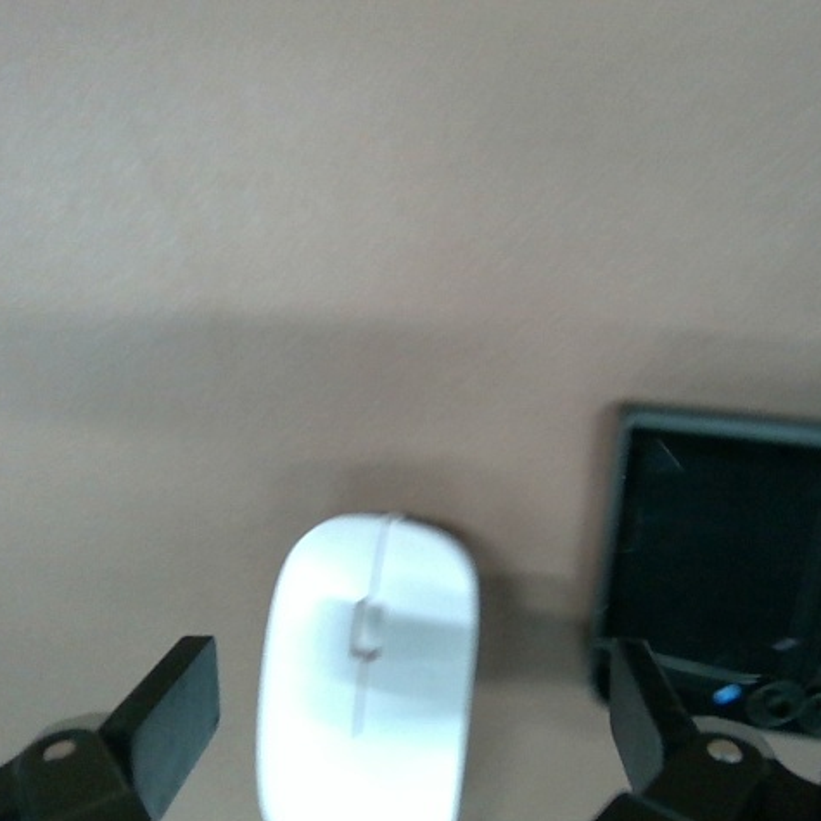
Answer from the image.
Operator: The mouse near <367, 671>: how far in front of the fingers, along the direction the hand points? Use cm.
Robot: 1.0 centimetres.
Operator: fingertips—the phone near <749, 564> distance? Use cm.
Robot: 8.8 centimetres.
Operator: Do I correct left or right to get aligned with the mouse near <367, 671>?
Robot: Left.
